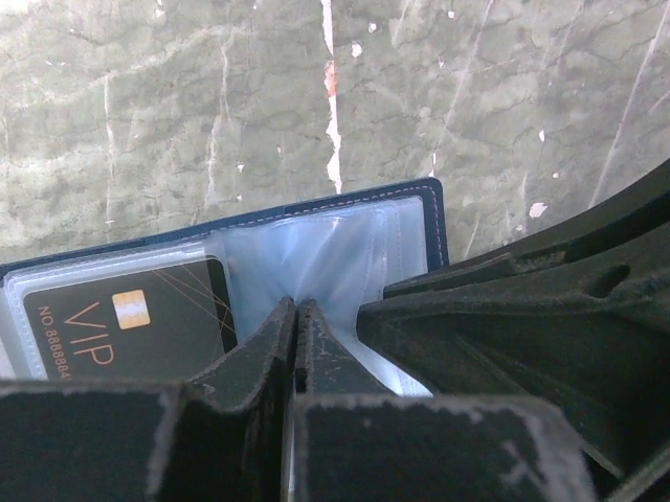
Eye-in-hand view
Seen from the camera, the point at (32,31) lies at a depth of 4 in.
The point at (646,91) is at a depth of 7 in.
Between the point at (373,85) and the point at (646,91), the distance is 5 in.
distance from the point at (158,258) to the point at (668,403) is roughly 5 in
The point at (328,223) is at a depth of 6 in.
